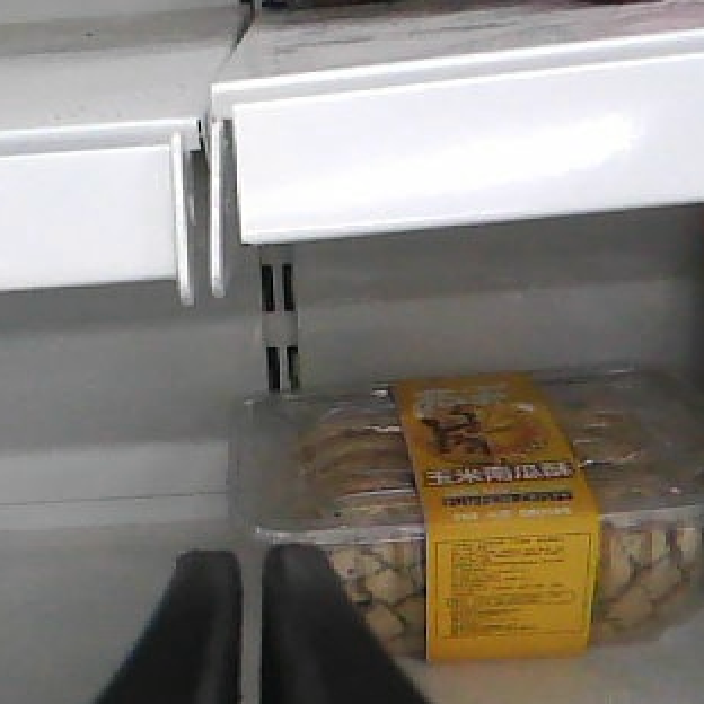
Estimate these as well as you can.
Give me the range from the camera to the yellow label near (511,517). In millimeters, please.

473

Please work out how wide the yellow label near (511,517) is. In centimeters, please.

7.2

